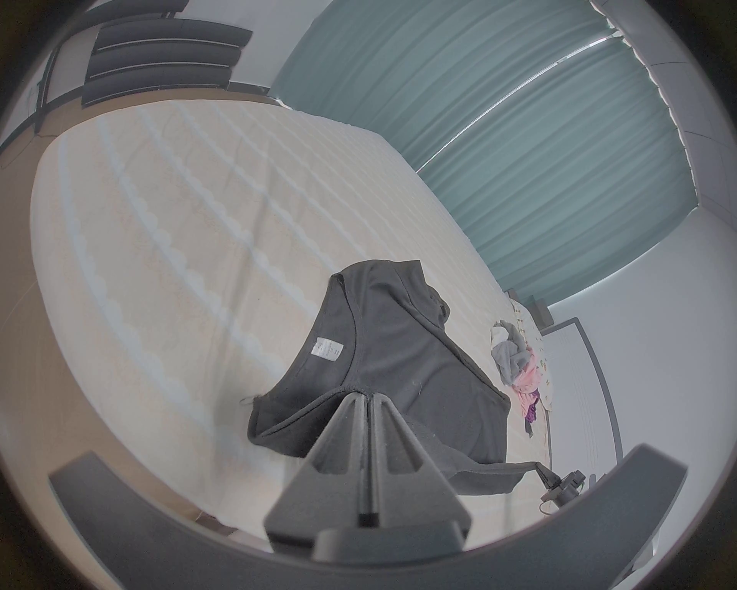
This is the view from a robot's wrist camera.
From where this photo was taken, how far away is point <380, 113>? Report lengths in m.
1.199 metres
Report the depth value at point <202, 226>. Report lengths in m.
0.174 metres
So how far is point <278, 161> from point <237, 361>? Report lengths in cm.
34.5 centimetres
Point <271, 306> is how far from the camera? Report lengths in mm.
198 millimetres
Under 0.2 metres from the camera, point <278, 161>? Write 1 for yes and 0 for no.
0
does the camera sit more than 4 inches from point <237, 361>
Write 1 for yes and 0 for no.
1
